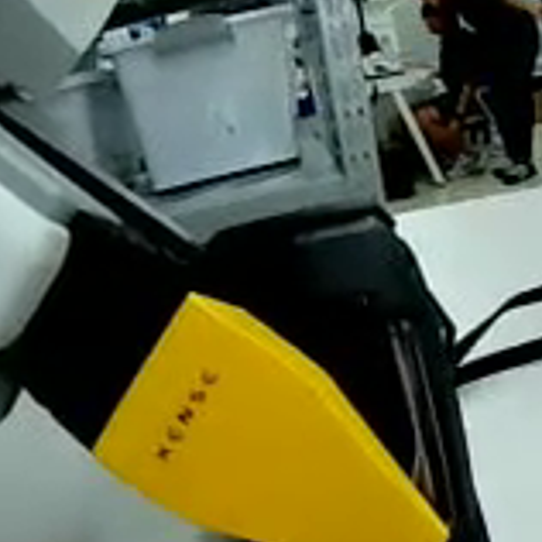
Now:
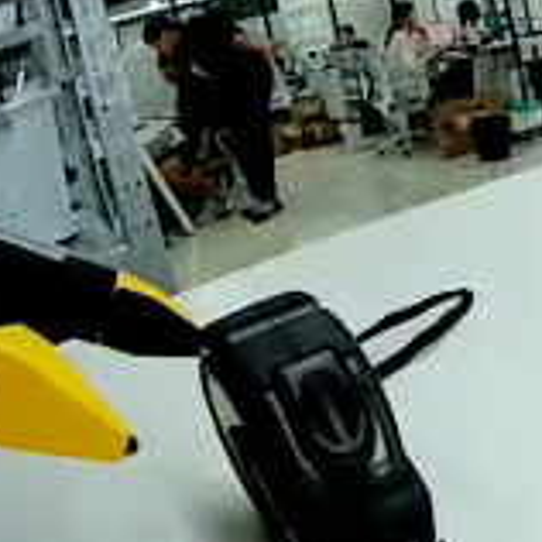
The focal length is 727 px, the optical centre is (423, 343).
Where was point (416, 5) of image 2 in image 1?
out of view
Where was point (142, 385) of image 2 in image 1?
hidden
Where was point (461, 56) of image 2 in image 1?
out of view
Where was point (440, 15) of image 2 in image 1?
out of view
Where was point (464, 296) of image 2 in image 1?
out of view
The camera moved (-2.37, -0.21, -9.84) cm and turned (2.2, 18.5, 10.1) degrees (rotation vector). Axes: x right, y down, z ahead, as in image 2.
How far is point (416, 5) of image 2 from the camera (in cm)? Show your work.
Same point in image 1: out of view, so can't triangulate
Depth: about 517.1 cm
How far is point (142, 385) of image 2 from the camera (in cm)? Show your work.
Same point in image 1: hidden, so can't triangulate
Depth: about 41.6 cm
